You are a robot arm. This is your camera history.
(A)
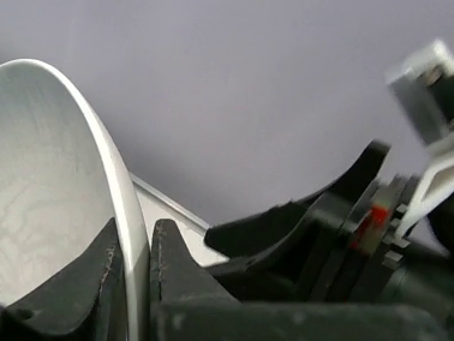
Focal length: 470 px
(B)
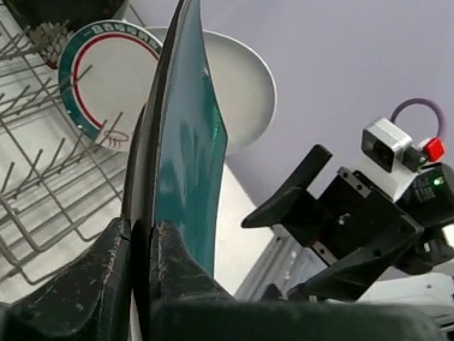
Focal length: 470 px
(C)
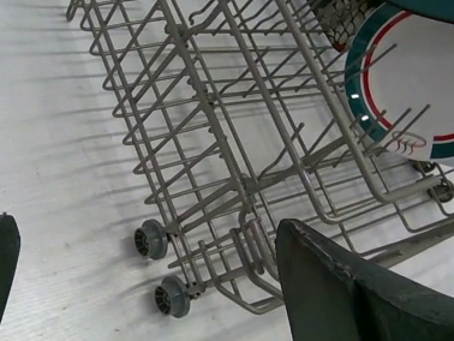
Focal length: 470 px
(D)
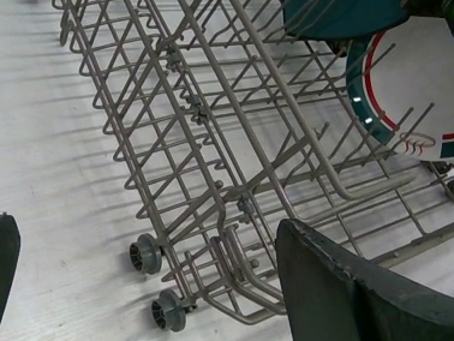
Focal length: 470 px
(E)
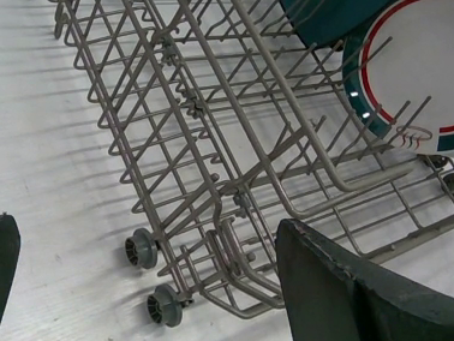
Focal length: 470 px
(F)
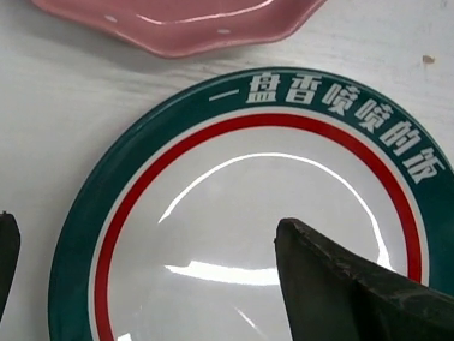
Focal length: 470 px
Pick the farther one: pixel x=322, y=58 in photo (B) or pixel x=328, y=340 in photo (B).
pixel x=322, y=58 in photo (B)

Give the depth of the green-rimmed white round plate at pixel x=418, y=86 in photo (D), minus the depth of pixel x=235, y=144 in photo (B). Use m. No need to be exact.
-0.13

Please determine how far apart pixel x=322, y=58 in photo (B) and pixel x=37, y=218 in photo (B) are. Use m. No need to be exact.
0.64

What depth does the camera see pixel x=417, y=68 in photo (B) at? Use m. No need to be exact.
0.93

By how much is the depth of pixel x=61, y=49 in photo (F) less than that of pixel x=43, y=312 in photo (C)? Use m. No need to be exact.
0.16

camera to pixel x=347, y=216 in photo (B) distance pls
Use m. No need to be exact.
0.51

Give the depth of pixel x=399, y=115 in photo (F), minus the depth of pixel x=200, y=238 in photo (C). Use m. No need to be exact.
-0.24

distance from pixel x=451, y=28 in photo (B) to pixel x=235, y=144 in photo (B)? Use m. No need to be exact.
0.46

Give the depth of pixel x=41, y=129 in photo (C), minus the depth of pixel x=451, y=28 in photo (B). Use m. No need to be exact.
-0.47

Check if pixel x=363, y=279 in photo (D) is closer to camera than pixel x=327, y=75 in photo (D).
yes

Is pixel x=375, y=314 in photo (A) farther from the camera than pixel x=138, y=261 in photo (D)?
no

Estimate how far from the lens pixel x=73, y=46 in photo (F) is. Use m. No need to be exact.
0.20

